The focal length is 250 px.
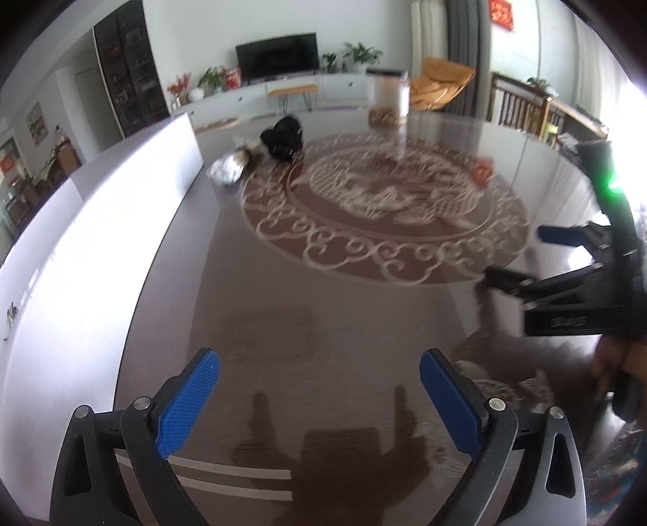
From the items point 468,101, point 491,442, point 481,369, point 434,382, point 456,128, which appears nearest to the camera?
point 491,442

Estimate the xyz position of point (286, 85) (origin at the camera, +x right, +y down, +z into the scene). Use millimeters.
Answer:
(-338, -2088, 2044)

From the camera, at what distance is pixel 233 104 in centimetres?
215.9

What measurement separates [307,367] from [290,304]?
0.049 meters

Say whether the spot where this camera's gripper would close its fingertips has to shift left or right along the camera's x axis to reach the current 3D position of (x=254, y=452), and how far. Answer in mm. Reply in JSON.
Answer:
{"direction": "left", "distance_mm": 36}

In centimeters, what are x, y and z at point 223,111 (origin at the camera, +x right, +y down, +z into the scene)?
(-106.4, -193.0, 220.6)

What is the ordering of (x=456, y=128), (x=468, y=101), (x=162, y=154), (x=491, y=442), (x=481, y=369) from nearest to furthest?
(x=491, y=442)
(x=481, y=369)
(x=162, y=154)
(x=456, y=128)
(x=468, y=101)

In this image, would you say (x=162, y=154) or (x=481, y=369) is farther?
(x=162, y=154)

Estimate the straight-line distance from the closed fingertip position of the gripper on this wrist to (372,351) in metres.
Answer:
0.041

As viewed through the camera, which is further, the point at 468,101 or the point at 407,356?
the point at 468,101

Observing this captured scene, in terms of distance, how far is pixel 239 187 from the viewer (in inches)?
11.34

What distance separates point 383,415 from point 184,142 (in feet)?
1.293

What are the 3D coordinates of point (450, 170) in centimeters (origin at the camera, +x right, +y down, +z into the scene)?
(18.9, -15.8, 29.4)

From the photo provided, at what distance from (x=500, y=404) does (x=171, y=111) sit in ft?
11.379

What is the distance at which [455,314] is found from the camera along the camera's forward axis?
15.9 cm

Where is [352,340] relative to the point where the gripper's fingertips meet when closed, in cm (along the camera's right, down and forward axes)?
(2.2, 0.3, 2.6)

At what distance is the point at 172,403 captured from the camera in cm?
6.7

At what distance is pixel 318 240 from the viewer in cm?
21.5

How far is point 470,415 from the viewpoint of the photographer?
6.1 cm

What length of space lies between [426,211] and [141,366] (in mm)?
297

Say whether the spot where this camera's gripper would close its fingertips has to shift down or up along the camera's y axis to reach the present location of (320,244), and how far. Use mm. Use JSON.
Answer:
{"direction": "up", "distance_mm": 66}

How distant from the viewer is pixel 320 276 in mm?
191

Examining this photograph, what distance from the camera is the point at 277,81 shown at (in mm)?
2005

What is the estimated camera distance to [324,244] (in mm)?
211

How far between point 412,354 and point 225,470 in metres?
0.134

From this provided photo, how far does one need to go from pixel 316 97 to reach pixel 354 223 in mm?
2730

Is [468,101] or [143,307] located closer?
[143,307]
